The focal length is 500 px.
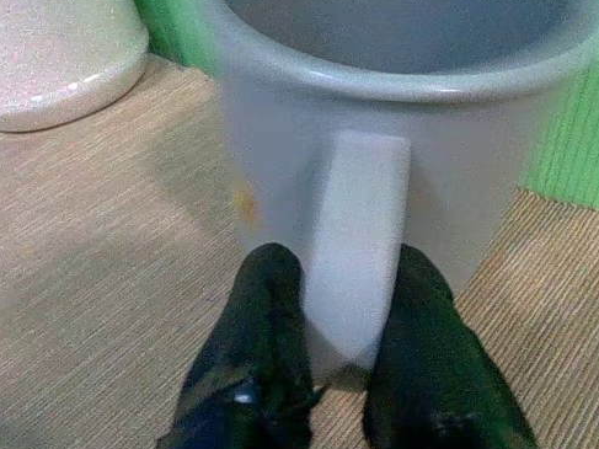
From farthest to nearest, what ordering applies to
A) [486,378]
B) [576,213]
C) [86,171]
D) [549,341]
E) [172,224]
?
[86,171] → [172,224] → [576,213] → [549,341] → [486,378]

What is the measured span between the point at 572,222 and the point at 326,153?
0.13 m

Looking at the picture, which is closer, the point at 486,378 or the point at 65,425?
the point at 486,378

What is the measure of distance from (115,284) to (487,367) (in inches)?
6.40

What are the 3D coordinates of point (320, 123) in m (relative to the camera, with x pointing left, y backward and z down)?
(-0.004, -0.089, -0.018)

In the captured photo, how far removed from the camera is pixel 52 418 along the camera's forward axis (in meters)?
0.16

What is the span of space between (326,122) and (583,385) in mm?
112

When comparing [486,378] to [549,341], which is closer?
[486,378]

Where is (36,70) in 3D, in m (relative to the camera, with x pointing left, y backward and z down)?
(0.131, -0.244, -0.077)

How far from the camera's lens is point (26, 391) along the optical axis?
166mm

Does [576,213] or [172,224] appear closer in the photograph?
[576,213]

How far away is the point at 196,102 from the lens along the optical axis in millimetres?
275

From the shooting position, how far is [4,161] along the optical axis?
0.27 m

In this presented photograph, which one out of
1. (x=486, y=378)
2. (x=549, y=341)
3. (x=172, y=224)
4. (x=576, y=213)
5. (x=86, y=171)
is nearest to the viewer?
(x=486, y=378)

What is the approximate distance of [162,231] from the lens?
21.1 cm

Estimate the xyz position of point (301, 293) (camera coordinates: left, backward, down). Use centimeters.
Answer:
(0.0, -7.0, 1.0)

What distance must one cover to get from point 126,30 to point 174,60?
4.3 centimetres

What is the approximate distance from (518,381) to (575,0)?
10.2 cm

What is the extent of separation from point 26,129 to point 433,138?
260mm

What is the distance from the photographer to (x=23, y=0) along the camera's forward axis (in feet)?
0.73

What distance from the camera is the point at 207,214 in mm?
215

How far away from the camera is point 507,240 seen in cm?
18.1

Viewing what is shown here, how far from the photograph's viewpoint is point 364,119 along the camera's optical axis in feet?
0.28
